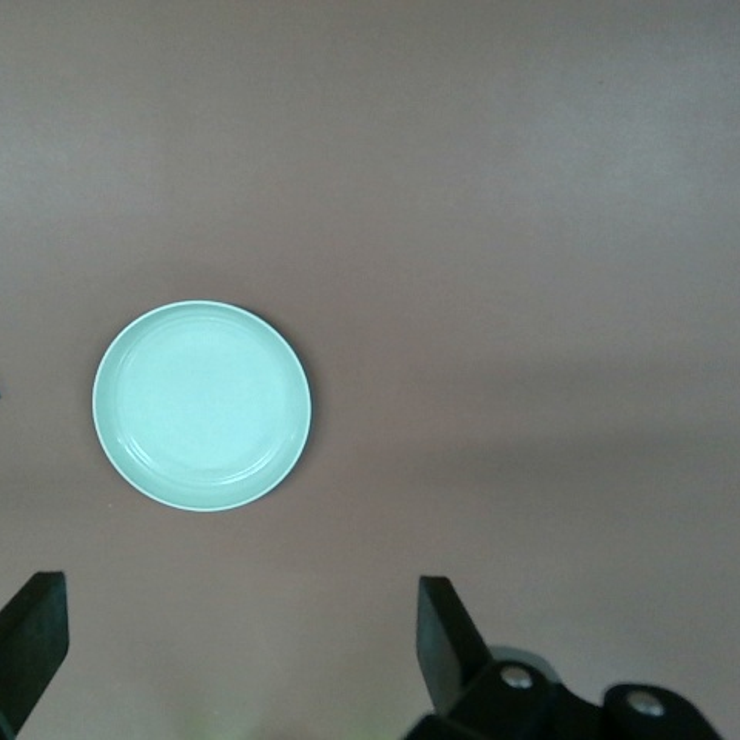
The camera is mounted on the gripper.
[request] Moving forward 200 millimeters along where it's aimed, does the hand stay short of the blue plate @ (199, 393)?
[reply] yes
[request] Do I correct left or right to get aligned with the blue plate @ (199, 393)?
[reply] left
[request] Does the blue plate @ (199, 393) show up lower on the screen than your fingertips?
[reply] no
